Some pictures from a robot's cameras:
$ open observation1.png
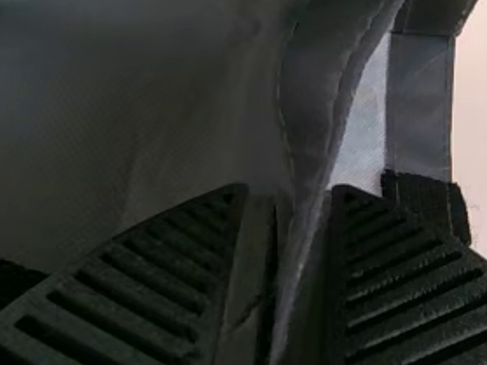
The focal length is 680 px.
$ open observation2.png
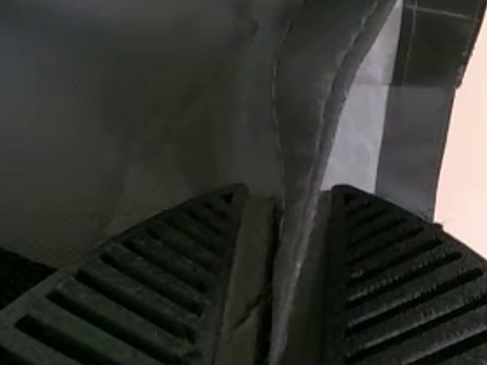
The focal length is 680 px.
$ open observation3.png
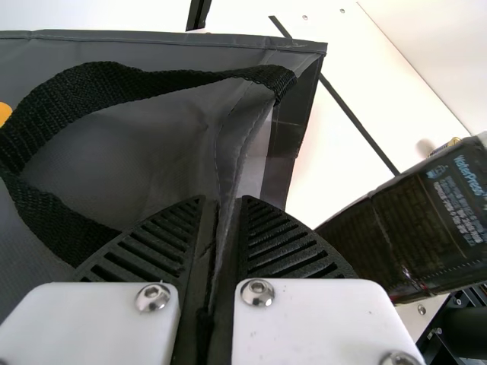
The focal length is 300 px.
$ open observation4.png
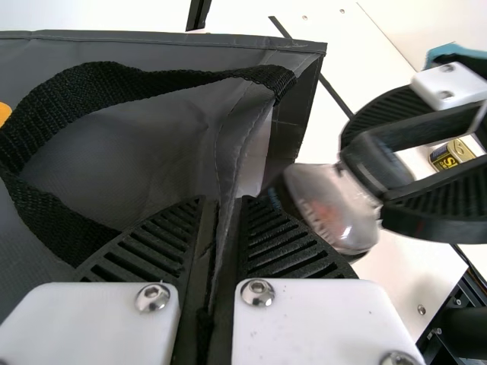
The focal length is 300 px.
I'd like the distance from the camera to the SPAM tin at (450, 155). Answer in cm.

54.7 cm

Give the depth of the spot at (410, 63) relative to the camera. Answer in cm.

71.7 cm

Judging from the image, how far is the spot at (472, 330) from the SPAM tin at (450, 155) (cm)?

29.9 cm

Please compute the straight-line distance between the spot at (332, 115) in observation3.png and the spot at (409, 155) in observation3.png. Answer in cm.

17.3 cm

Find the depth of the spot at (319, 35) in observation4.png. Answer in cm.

63.7 cm

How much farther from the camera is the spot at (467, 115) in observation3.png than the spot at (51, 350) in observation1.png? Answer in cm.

58.0 cm

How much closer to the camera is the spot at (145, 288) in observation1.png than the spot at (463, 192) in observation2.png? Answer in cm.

32.5 cm

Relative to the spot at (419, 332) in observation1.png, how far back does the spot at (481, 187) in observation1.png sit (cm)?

34.0 cm

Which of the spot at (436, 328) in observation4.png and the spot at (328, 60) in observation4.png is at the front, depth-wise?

The spot at (436, 328) in observation4.png

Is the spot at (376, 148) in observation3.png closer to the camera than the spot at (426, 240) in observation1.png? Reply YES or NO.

NO

